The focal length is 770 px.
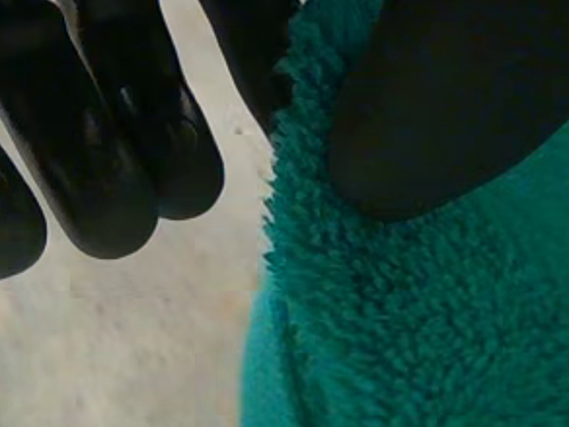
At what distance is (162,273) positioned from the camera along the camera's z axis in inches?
26.20

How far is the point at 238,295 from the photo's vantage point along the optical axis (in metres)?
0.634

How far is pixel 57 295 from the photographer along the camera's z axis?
0.688 m

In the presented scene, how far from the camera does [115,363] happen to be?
645mm

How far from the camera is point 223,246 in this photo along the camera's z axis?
65.2 cm

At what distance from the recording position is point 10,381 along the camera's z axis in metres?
0.666

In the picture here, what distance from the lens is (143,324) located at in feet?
2.140

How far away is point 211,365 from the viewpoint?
0.622 meters
